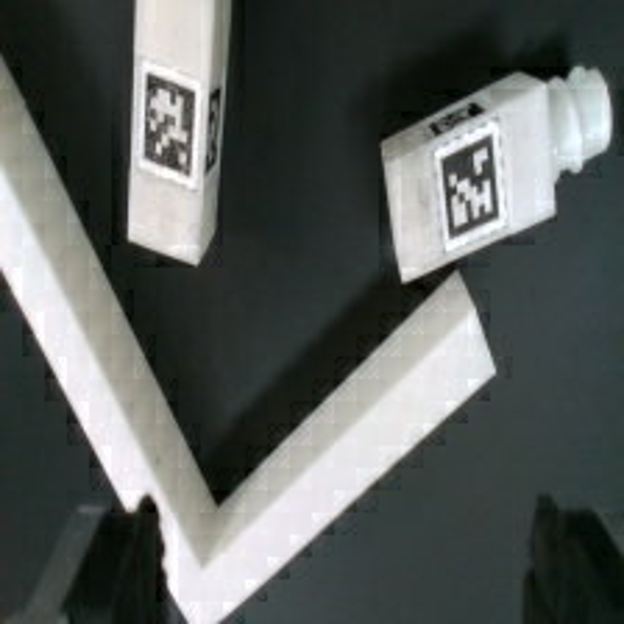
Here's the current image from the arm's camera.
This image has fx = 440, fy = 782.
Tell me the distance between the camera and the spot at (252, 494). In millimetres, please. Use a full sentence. From where the picture was taken, the spot at (252, 494) is about 224 mm away.
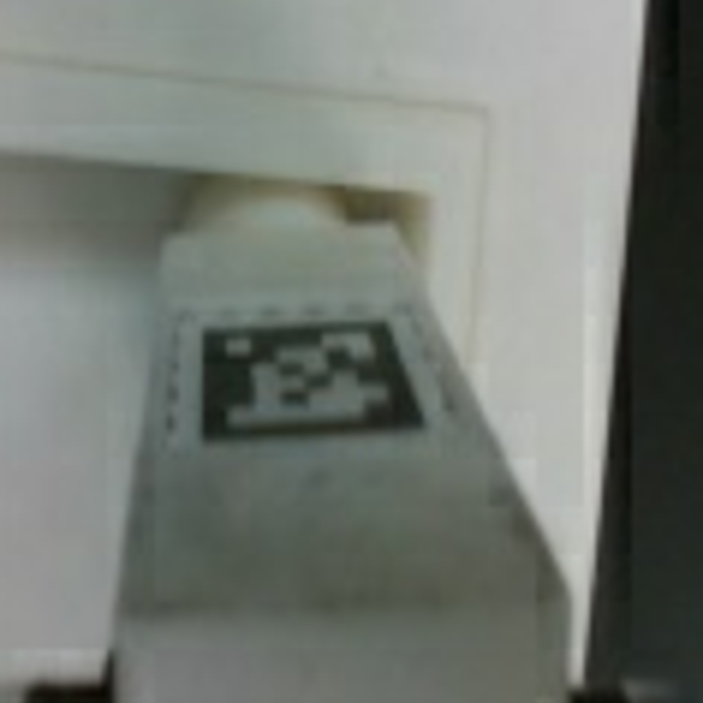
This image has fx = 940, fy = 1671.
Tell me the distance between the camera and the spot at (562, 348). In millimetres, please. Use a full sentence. From where the picture was taken, the spot at (562, 348) is about 134 mm away.
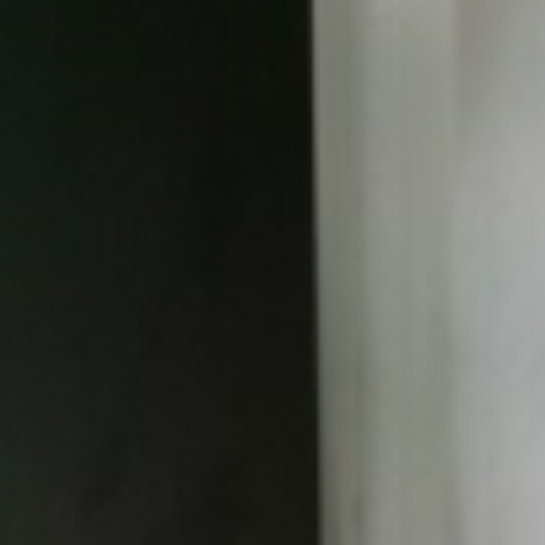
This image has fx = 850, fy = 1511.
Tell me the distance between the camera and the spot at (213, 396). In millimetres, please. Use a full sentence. From where the picture was taken, the spot at (213, 396) is about 140 mm away.
